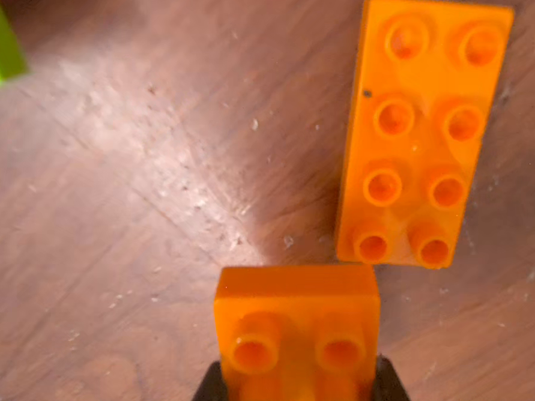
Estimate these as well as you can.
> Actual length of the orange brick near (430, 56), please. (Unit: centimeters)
6.1 centimeters
